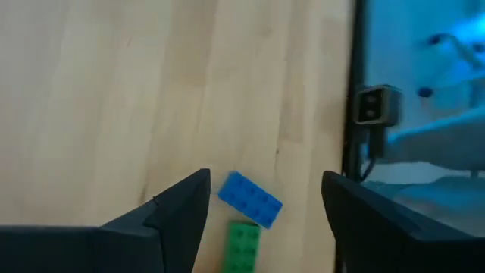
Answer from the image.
| green block in frame | Yes |
